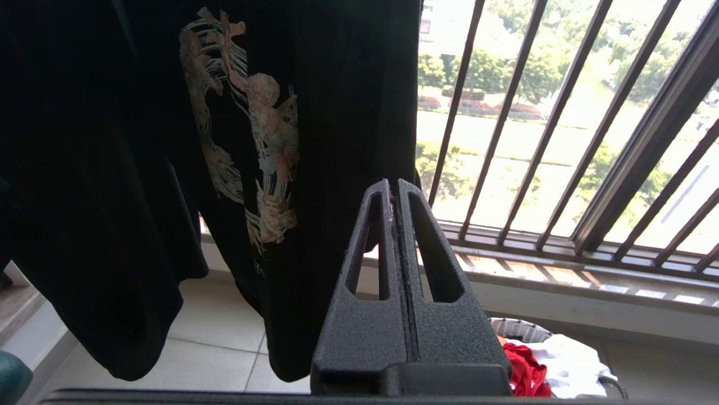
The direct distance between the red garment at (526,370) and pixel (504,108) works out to 611 millimeters.
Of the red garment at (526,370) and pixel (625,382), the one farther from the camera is pixel (625,382).
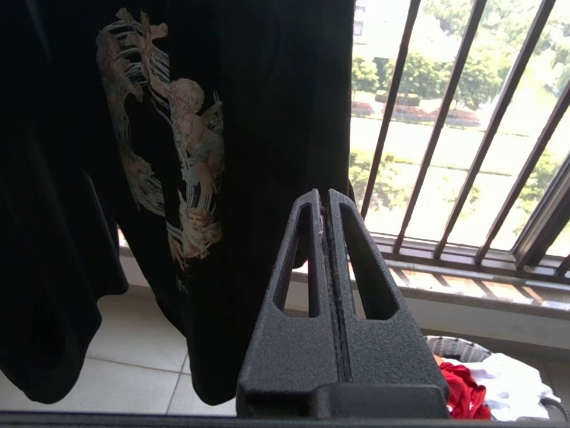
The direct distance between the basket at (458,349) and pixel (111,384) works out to 998 millimeters.
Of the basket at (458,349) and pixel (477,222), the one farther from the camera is pixel (477,222).
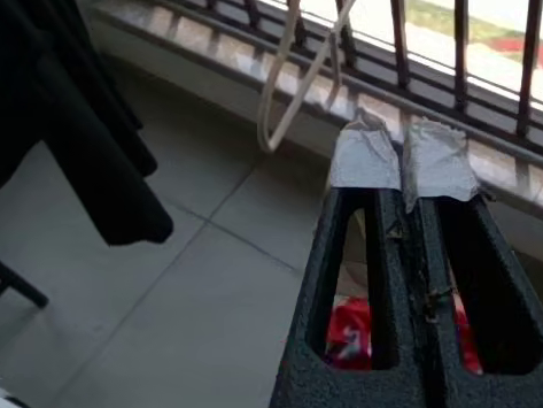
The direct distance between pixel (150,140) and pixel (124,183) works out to 908 millimeters.
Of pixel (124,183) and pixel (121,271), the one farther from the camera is pixel (121,271).
